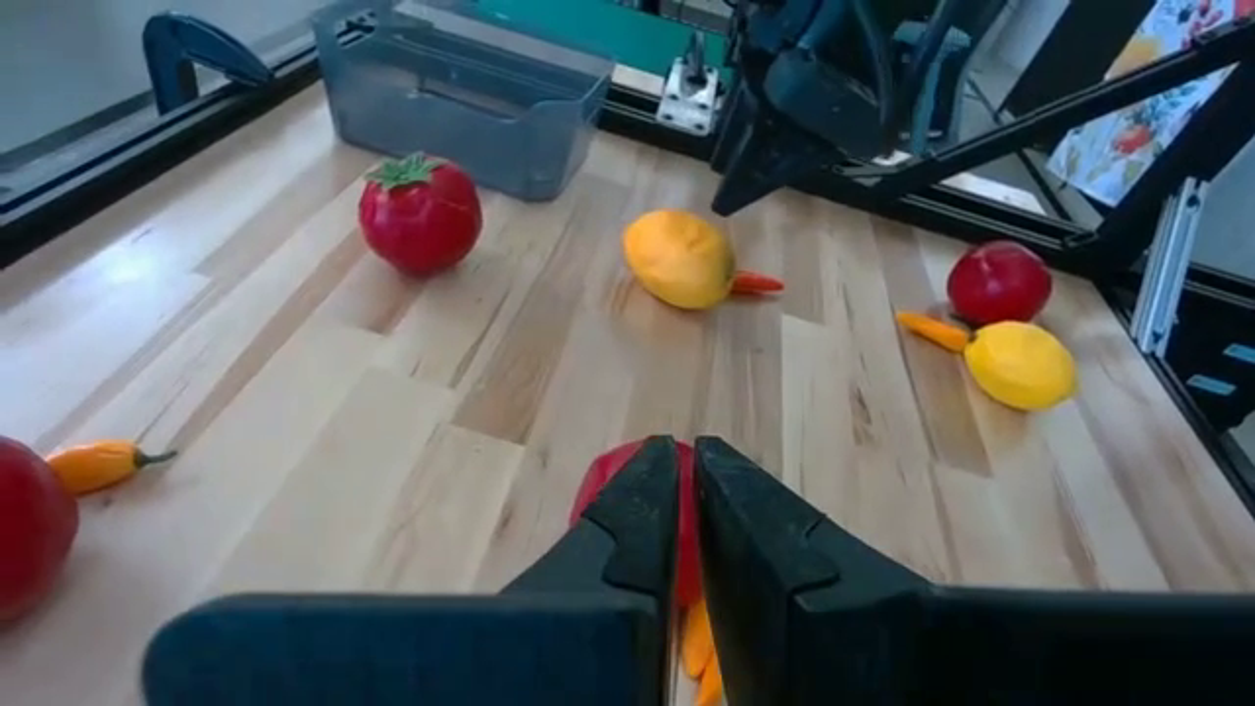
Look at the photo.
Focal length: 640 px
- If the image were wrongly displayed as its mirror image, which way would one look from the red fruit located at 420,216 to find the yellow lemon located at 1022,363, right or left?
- left
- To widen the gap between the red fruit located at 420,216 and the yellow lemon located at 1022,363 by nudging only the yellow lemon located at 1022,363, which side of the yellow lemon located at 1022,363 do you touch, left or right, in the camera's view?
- left
